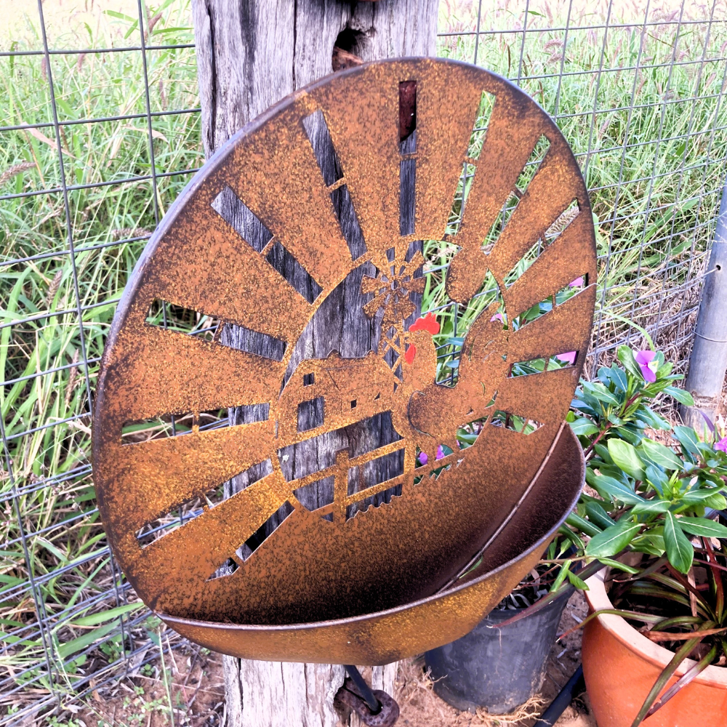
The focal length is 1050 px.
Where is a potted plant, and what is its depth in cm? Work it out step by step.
Location: (554, 579)
Endpoints: (472, 707), (656, 355)
Size in the image = √((656 − 472)² + (707 − 355)²) = 397 px
True size ≈ 35.5 cm
Distance = focal length × true size / size in the image = 1050 × 35.5 / 397 = 93.9 cm
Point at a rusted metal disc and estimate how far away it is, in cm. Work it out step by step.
Location: (289, 395)
Endpoints: (237, 652), (472, 67)
Size in the image = √((472 − 237)² + (652 − 67)²) = 630 px
True size ≈ 39.2 cm
Distance = focal length × true size / size in the image = 1050 × 39.2 / 630 = 65.3 cm
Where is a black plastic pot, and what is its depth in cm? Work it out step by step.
Location: (496, 661)
Endpoints: (438, 694), (569, 594)
Size in the image = √((569 − 438)² + (694 − 594)²) = 165 px
True size ≈ 15.1 cm
Distance = focal length × true size / size in the image = 1050 × 15.1 / 165 = 96.1 cm
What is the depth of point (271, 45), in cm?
64.3
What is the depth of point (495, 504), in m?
0.73
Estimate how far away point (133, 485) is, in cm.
59.2
